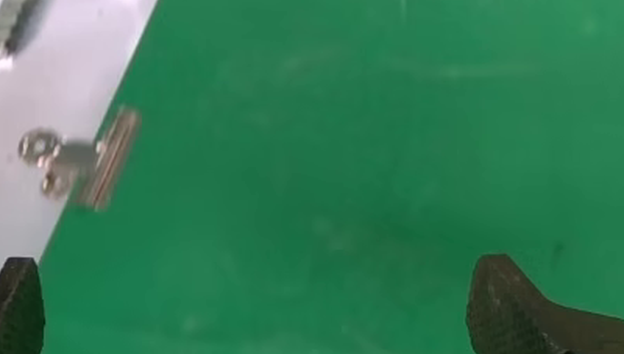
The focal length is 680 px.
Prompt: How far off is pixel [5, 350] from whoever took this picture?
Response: approximately 4.7 inches

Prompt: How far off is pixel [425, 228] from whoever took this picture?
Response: approximately 13.1 inches

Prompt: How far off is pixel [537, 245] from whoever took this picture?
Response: approximately 12.8 inches

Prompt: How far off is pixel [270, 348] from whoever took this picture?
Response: approximately 11.2 inches

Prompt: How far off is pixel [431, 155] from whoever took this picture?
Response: approximately 14.4 inches

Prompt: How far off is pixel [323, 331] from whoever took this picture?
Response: approximately 11.4 inches

